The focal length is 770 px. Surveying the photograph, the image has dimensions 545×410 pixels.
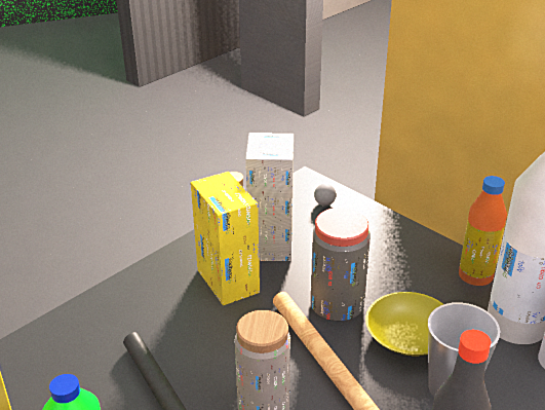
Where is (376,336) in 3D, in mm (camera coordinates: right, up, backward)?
(144, -182, -1059)

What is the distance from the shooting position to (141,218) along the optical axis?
2.506m

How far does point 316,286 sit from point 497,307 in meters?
0.255

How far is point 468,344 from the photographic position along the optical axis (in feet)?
2.449

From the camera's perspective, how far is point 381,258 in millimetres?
1227

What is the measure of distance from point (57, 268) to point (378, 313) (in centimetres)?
143.2

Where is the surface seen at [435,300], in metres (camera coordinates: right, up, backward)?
(0.237, -0.138, -1.106)

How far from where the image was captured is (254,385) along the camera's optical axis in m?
0.895

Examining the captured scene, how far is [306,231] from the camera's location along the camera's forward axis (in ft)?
4.220

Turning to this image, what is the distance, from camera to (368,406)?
0.946 m

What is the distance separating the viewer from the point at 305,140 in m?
2.915

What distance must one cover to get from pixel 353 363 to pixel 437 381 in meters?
0.126

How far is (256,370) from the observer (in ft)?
2.886
